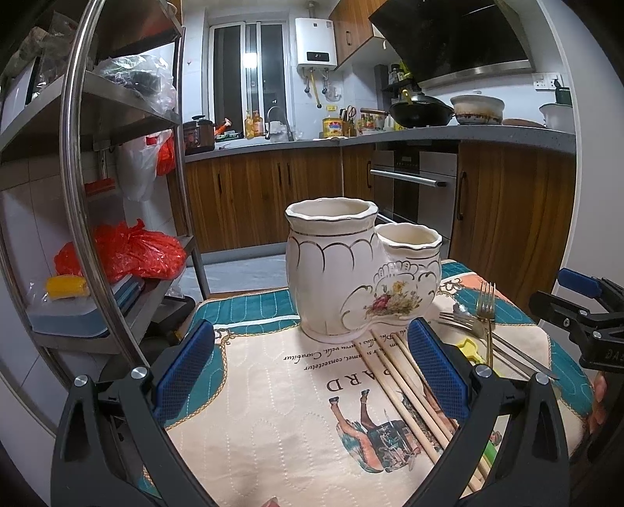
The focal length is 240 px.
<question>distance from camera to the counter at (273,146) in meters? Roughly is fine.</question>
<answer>Approx. 1.43 m.</answer>
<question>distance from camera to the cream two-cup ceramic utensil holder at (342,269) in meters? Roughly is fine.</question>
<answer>Approx. 0.19 m.</answer>
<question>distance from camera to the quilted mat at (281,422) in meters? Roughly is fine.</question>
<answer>Approx. 0.15 m.</answer>
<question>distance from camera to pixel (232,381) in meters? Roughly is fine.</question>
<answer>Approx. 0.19 m.</answer>
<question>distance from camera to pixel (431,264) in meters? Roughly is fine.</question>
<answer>Approx. 0.22 m.</answer>
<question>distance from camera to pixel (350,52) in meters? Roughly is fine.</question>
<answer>Approx. 1.34 m.</answer>
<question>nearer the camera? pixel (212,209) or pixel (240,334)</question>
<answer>Pixel (240,334).</answer>
